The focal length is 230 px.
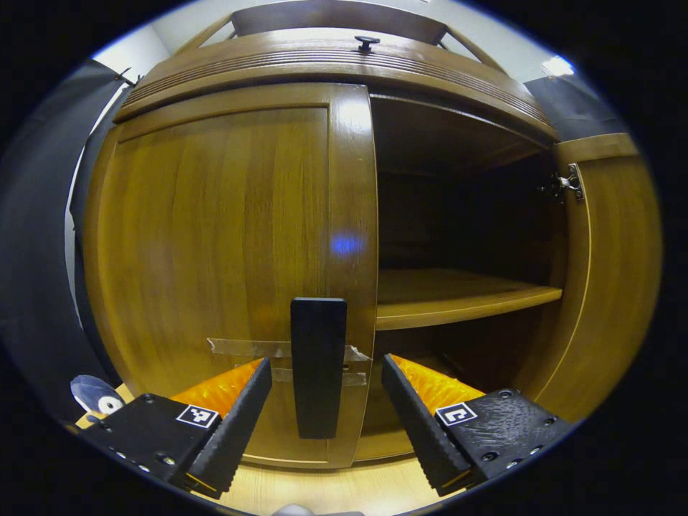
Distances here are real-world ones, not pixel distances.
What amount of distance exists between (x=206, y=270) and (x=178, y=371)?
0.371 ft

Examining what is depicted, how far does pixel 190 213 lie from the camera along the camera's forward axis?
0.420 ft

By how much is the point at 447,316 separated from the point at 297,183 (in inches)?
5.66

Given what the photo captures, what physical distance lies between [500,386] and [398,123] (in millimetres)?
477

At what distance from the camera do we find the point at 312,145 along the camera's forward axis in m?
0.130

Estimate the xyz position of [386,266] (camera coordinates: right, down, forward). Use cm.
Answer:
(8.5, 1.8, 45.0)

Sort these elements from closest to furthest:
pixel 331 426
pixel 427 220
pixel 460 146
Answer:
1. pixel 331 426
2. pixel 460 146
3. pixel 427 220

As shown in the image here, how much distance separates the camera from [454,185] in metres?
0.425

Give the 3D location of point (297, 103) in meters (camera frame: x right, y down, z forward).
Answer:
(-0.031, -0.125, 0.125)

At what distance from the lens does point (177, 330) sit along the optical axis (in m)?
0.133

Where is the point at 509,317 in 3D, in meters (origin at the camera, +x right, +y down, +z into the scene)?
(0.279, 0.110, 0.300)

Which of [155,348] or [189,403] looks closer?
[189,403]

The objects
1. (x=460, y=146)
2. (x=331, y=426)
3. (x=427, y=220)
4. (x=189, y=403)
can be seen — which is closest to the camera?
(x=189, y=403)

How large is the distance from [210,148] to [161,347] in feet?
0.600

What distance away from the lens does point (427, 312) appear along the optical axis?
0.482 feet

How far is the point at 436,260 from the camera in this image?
45.6 centimetres

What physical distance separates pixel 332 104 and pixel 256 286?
0.493 ft

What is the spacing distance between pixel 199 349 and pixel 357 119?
0.221m

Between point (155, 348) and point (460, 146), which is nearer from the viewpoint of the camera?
point (155, 348)

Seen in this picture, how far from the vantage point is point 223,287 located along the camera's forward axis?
0.133 meters

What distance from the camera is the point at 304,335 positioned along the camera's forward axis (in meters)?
0.119

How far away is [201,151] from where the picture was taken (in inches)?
4.84

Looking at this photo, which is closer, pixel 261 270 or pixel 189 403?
pixel 189 403
